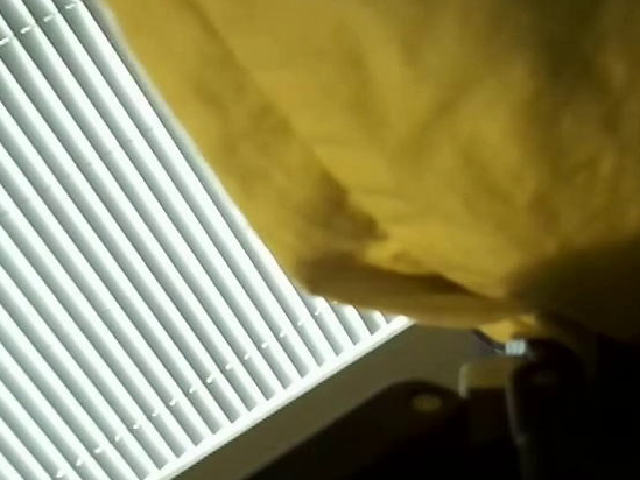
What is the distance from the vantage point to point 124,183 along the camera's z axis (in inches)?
64.27

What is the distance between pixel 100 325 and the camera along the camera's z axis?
5.587ft

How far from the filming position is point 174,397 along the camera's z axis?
1.783m

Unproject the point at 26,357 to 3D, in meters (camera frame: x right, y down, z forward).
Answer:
(-0.547, 0.220, 1.688)

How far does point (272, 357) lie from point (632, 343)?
66.64 inches

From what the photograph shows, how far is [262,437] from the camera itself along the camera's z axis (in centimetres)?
185.2

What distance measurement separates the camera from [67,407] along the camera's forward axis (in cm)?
173.7

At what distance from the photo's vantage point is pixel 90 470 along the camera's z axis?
1790mm

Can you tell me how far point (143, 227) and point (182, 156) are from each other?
0.154 metres

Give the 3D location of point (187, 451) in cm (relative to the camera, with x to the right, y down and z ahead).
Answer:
(-27.1, 44.1, 183.1)

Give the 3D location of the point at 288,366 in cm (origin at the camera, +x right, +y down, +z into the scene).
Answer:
(-6.2, 26.6, 182.1)

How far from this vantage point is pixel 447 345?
1.911m

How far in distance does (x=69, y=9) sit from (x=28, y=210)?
0.365 m

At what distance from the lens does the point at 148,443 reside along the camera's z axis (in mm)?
1802

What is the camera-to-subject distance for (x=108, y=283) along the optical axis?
5.524 ft

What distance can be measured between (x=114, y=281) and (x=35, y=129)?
0.316 m
